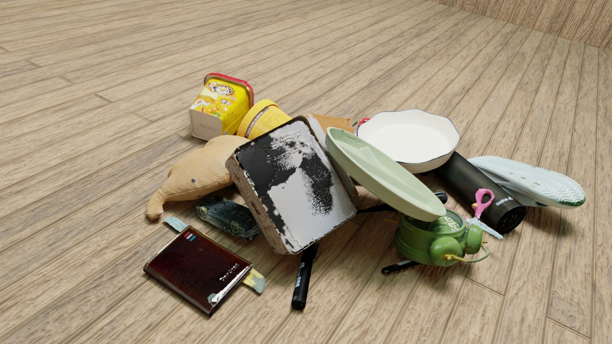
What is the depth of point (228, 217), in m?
0.690
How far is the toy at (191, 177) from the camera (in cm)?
75.1
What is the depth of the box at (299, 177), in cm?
70.7
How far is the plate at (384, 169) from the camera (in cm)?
70.3
